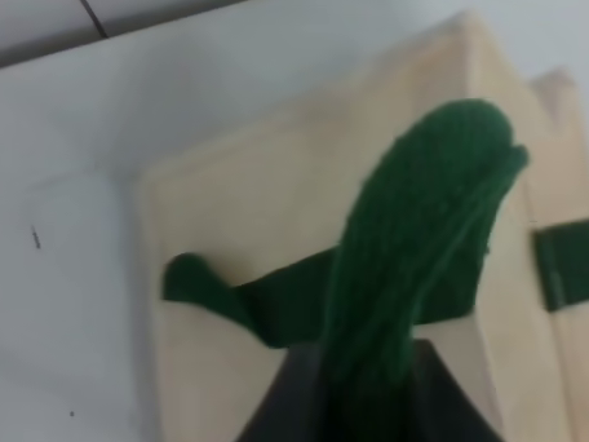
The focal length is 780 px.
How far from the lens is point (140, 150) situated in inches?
18.31

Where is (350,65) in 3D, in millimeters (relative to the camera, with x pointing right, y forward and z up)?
(34, 469, 94)

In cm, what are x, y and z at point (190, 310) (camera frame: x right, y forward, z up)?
(-5.9, 44.8, -5.1)

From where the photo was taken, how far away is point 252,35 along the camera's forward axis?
47.4cm

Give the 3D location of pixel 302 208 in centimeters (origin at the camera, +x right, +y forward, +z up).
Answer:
(0.5, 42.8, 0.7)

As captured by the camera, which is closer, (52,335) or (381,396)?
(381,396)

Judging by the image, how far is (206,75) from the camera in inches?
18.56

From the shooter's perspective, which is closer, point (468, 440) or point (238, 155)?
point (468, 440)

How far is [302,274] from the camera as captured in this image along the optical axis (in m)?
0.412

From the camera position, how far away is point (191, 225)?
1.499 ft

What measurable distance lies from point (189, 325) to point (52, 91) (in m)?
0.160

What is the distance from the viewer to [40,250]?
1.499 feet

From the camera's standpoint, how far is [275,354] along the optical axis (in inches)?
17.08

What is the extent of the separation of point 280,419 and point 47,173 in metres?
0.398

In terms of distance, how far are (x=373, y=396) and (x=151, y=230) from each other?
1.209 ft

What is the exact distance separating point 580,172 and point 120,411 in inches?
11.60

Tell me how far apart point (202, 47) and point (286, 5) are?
0.057 metres

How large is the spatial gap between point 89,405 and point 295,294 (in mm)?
132

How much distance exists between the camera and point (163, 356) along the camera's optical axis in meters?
0.446

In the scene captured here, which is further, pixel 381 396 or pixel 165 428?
pixel 165 428

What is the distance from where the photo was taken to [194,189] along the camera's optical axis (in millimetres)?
462
